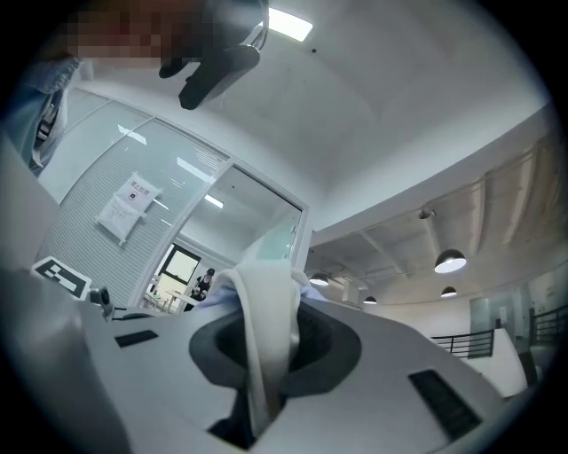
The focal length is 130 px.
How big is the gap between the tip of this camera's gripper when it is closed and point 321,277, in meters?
3.244

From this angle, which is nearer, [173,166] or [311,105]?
[173,166]

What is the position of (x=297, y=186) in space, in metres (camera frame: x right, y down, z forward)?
(0.159, -0.444, 1.466)

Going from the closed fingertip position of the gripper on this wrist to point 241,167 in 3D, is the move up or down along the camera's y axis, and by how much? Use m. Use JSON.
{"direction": "up", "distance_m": 0.604}

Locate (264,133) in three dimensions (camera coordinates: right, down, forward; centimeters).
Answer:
(-25.3, -120.1, 152.5)

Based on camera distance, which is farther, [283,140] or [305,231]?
[283,140]

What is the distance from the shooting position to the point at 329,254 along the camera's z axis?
4.053 metres

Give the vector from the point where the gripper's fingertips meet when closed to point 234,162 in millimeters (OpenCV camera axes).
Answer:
(-446, -644, 1033)

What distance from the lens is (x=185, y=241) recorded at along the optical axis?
2.529 m

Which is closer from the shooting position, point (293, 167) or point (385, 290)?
point (293, 167)

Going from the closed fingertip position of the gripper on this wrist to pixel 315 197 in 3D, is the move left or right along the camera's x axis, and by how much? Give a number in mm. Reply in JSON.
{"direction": "right", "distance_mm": 388}

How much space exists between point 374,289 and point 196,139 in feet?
19.862

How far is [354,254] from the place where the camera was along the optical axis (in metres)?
3.695

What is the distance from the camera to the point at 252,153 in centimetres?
130.3

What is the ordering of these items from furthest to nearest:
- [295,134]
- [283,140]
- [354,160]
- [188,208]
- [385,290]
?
1. [385,290]
2. [295,134]
3. [283,140]
4. [354,160]
5. [188,208]

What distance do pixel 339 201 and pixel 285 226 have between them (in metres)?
0.624

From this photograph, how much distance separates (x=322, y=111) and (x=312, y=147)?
0.579 metres

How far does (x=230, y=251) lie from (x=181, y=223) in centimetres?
229.0

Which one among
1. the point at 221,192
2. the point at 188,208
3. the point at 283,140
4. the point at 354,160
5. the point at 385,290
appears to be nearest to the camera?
the point at 188,208

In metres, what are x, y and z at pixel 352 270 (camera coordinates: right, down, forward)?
(2.449, 1.587, 4.320)

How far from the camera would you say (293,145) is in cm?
173.1

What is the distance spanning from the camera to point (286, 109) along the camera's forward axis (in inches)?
61.72

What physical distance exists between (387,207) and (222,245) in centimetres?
301.4

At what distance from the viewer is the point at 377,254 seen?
3.355 m

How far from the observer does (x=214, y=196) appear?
2.537 metres

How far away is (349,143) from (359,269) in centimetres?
403.3

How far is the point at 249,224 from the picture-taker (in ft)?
9.781
